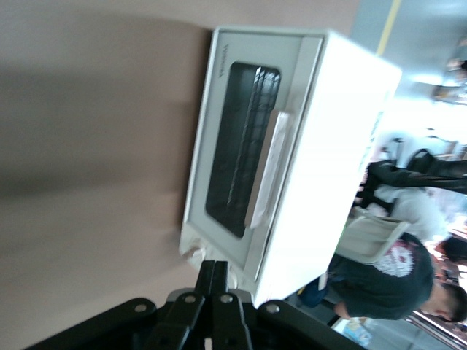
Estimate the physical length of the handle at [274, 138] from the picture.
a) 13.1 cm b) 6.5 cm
a
